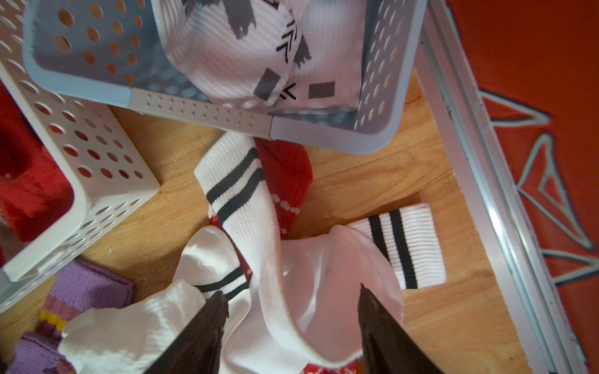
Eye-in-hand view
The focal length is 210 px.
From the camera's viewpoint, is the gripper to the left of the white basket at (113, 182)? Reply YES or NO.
NO
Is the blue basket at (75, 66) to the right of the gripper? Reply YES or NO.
NO
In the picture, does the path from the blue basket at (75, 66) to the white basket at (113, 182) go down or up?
down
